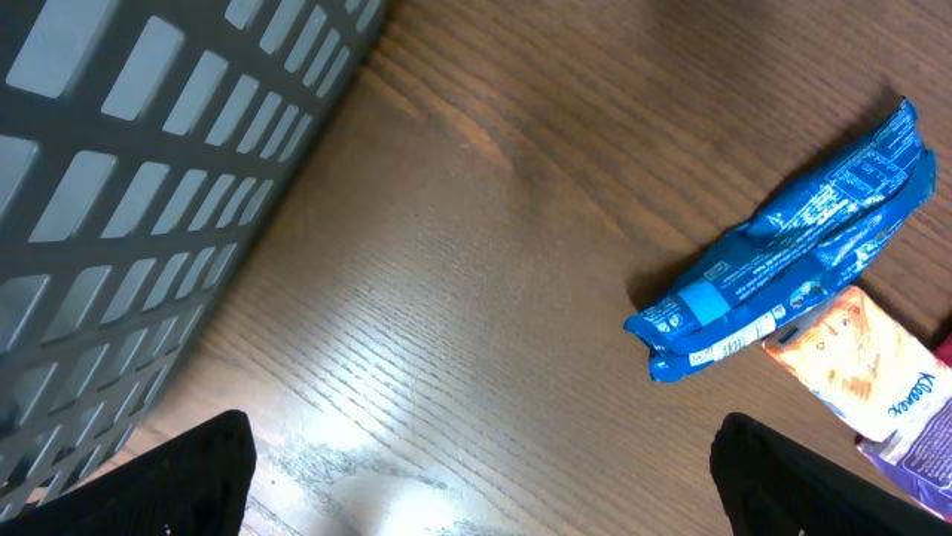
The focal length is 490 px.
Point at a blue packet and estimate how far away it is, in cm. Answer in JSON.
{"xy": [795, 253], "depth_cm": 25.6}
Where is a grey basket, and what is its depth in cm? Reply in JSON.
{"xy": [170, 96], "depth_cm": 13.2}
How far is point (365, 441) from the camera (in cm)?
29.5
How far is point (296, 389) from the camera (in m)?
0.294
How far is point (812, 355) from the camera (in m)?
0.253
